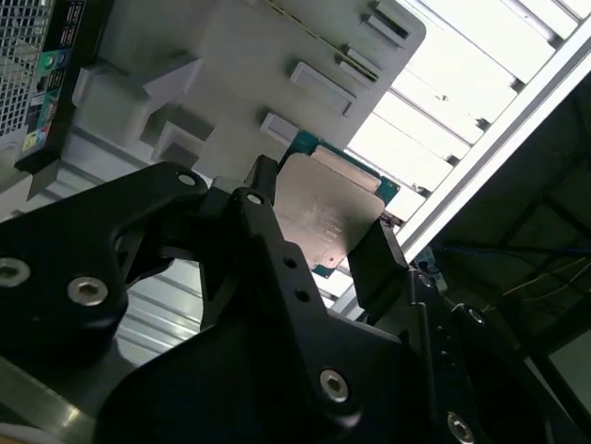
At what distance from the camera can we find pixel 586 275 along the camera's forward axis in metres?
1.39

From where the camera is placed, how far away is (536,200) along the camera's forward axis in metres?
1.22

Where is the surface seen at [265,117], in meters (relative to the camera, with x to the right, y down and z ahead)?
(-0.025, -0.088, 0.312)

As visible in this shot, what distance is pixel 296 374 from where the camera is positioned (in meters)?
0.06

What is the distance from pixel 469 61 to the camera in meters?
0.30

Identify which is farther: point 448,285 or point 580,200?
point 448,285

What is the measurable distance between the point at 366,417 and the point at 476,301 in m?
1.59

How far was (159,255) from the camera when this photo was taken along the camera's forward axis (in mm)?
100

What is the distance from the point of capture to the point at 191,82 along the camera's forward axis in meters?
0.31

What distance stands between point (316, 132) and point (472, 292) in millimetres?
1343

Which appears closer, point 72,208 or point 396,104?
point 72,208

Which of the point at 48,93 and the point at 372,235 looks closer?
the point at 372,235

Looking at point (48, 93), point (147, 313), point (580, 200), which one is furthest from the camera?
point (580, 200)

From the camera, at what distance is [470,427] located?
67mm

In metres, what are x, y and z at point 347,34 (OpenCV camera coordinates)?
(0.041, -0.147, 0.289)

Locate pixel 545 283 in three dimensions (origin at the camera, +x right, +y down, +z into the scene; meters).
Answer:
(0.962, 0.235, 1.412)

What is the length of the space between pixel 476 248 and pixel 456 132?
42.50 inches

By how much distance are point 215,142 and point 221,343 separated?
287 mm

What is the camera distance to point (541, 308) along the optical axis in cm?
147.8

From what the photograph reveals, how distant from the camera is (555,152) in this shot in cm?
114.2

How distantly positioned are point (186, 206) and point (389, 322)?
0.219 feet

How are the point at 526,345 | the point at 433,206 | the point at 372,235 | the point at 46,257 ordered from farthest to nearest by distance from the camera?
the point at 526,345 → the point at 433,206 → the point at 372,235 → the point at 46,257

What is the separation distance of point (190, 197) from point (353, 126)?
250 millimetres
